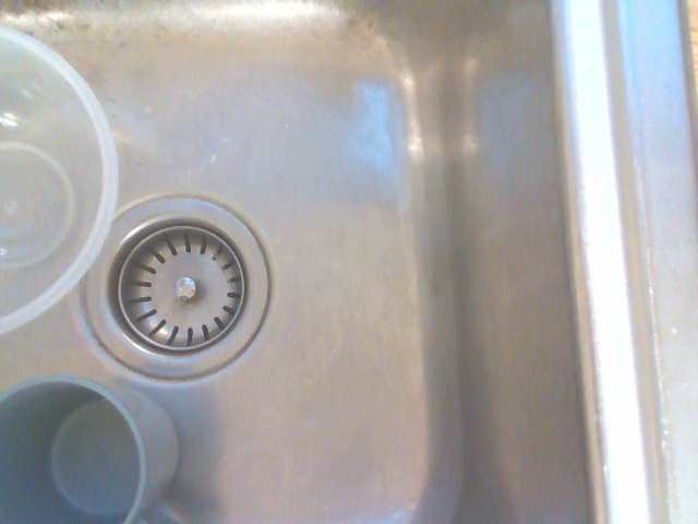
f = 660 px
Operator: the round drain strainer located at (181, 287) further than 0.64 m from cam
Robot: No
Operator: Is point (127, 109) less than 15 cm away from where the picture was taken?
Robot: No
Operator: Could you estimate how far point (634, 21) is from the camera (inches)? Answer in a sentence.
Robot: From the viewpoint of this photo, point (634, 21) is 8.2 in away.
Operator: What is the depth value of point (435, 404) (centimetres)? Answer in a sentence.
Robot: Seen from the camera, point (435, 404) lies at a depth of 33.1 cm.
